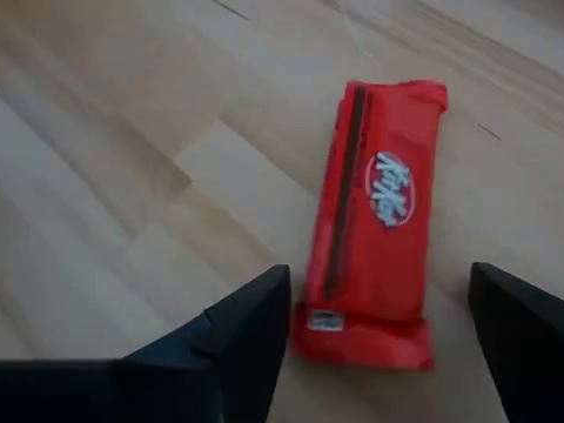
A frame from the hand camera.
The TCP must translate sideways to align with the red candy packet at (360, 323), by 0.004 meters left.
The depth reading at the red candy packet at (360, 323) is 0.099 meters.
